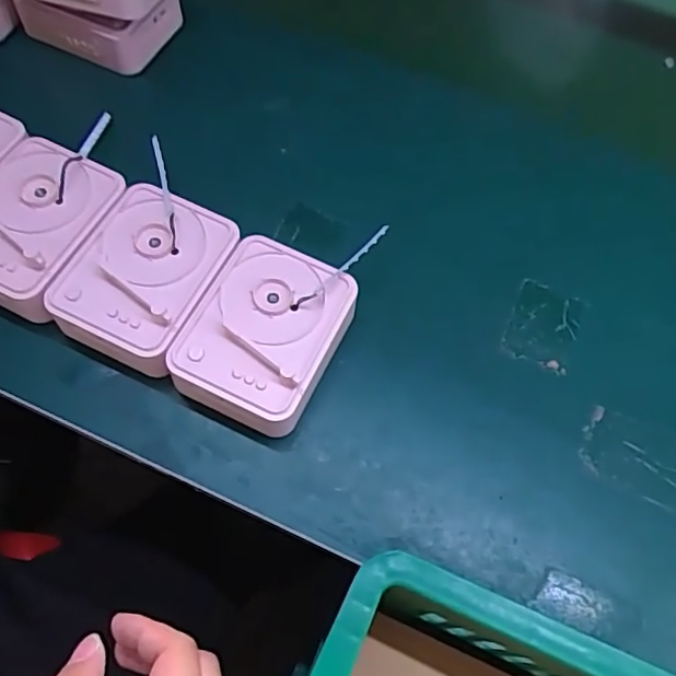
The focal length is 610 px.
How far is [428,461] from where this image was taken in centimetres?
44.9

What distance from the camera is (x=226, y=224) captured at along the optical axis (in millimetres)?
462

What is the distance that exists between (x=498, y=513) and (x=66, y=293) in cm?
33.9

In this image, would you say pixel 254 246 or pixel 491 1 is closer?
pixel 254 246

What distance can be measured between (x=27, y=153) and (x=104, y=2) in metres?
0.14

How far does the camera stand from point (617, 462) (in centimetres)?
44.6

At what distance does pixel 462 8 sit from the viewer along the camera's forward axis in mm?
674

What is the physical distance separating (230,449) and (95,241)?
0.18 m

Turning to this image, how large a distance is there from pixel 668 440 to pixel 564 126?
1.524 ft

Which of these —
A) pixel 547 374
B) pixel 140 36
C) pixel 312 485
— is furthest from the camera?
pixel 140 36

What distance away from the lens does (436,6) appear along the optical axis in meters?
0.68

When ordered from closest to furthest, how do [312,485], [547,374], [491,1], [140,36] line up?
[312,485]
[547,374]
[140,36]
[491,1]

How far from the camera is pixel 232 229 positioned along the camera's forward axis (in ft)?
1.51

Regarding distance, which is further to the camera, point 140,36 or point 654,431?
point 140,36

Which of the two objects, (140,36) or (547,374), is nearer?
(547,374)

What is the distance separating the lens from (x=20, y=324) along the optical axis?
17.94 inches

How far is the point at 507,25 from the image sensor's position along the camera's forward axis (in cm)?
68.3

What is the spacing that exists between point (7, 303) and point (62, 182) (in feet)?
0.33

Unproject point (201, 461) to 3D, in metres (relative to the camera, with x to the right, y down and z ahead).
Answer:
(-0.094, 0.085, 0.426)

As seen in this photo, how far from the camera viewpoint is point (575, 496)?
0.43 metres

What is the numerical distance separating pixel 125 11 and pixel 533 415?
0.46m

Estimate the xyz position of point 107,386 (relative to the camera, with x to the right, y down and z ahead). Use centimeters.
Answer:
(-16.6, 3.5, 44.2)

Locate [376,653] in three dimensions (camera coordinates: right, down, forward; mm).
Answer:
(26, 211, 410)
